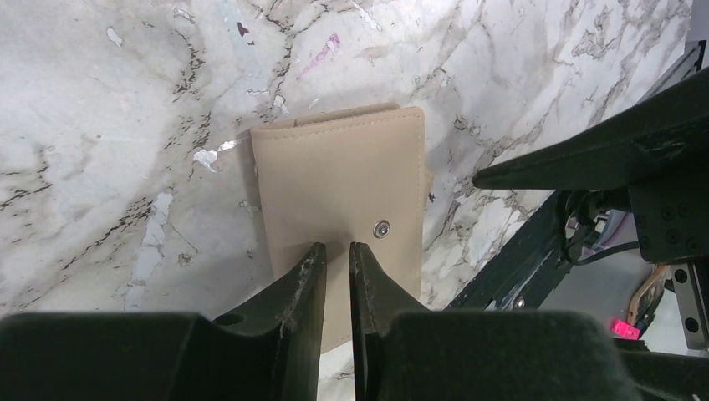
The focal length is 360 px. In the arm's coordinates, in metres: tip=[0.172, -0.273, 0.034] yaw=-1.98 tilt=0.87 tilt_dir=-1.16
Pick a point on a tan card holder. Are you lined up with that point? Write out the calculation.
Tan card holder: at (345, 177)
Where the gripper would land if lowered straight down: (334, 247)
Offset right in the picture ≈ 0.005 m
Offset up in the picture ≈ 0.029 m
Picture right, in the arm's axes = (cos(yaw), sin(yaw)) = (cos(-1.98), sin(-1.98)) = (-0.398, -0.917)
Picture up, in the arm's axes = (-sin(yaw), cos(yaw)) = (0.917, -0.398)
Move = offset right * picture right + offset up * picture up = 0.005 * (-0.398, -0.917) + 0.029 * (0.917, -0.398) = (0.025, -0.016) m
Goal = tip + move = (0.172, -0.273) + (0.025, -0.016) = (0.197, -0.289) m
Length of the move = sqrt(0.025^2 + (-0.016)^2) = 0.030 m
Lined up (within 0.02 m)? 0.030 >= 0.02, so no
